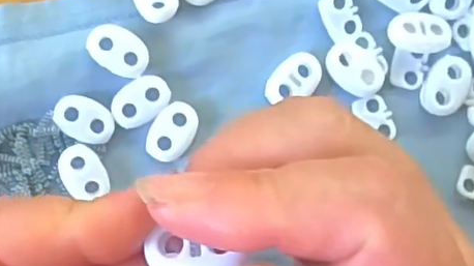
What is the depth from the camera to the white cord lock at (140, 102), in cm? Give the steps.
Edge pixels: (113, 115), (169, 87)
Physical span parallel to the image plane ~ 2.3 cm
Span in pixels = sqrt((169 - 113)**2 + (115 - 87)**2) = 63 px
Focal length ~ 620 px
Distance = focal length * physical span / span in pixels = 620 * 2.3 / 63 = 22.6 cm
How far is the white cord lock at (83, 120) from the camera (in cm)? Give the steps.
Edge pixels: (52, 120), (114, 120)
Physical span parallel to the image plane ~ 2.2 cm
Span in pixels = 114 - 52 = 62 px
Distance = focal length * physical span / span in pixels = 620 * 2.2 / 62 = 22.0 cm
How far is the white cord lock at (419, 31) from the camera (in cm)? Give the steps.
Edge pixels: (387, 33), (451, 33)
Physical span parallel to the image plane ~ 2.3 cm
Span in pixels = 451 - 387 = 64 px
Distance = focal length * physical span / span in pixels = 620 * 2.3 / 64 = 22.3 cm
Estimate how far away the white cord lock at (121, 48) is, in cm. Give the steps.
Edge pixels: (90, 33), (146, 68)
Physical span parallel to the image plane ~ 2.4 cm
Span in pixels = sqrt((146 - 90)**2 + (68 - 33)**2) = 66 px
Distance = focal length * physical span / span in pixels = 620 * 2.4 / 66 = 22.5 cm
